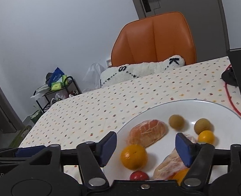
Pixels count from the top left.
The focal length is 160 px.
range to the spot at column 208, row 147 - 3 inches
the white plate at column 227, row 118–the orange chair at column 153, row 37 distance - 26 inches
closer one (the small red fruit at column 139, row 176, the orange chair at column 153, row 37) - the small red fruit
the white plate at column 227, row 118 observed depth - 8 inches
depth of the spot at column 8, row 133 - 105 inches
the spot at column 27, row 38 distance from viewpoint - 73 inches
the spot at column 156, row 79 depth - 19 inches
the spot at column 153, row 6 distance from viewpoint - 55 inches
